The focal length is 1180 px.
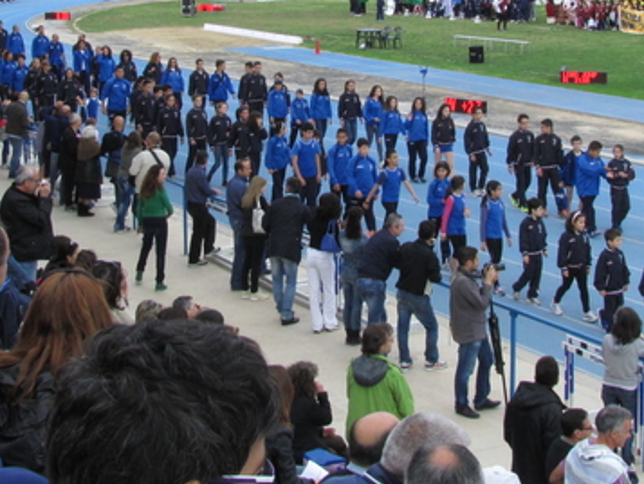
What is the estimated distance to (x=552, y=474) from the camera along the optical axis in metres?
7.08

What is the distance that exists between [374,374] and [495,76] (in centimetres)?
2870

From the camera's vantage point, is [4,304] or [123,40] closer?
[4,304]

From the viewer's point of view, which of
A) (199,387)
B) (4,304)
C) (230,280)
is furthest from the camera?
(230,280)

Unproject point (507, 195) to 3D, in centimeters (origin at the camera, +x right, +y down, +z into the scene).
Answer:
(328, -82, 2096)

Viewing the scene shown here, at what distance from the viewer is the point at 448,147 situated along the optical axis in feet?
73.7

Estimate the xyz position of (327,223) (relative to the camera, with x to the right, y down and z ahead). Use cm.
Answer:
(6, -20, 1244)

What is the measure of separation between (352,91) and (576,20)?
28354mm

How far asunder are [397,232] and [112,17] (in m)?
44.2

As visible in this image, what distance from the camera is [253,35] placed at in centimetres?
4486

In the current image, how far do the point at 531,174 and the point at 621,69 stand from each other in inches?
675

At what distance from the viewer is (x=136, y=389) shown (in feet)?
6.56

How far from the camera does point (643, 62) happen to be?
123 feet

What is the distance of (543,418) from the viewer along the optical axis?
7.40 m

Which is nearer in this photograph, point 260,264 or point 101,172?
point 260,264

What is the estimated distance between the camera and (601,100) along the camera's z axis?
99.7 ft

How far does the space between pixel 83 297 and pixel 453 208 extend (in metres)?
11.1

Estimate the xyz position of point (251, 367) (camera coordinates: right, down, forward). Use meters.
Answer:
(-0.12, 0.22, 2.09)

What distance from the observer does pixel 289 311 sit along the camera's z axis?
42.5 ft

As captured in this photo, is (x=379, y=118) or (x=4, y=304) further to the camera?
(x=379, y=118)

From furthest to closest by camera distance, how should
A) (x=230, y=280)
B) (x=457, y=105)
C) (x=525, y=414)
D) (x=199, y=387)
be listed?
1. (x=457, y=105)
2. (x=230, y=280)
3. (x=525, y=414)
4. (x=199, y=387)

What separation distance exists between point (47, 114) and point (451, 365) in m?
10.1

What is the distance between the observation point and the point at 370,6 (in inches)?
2356
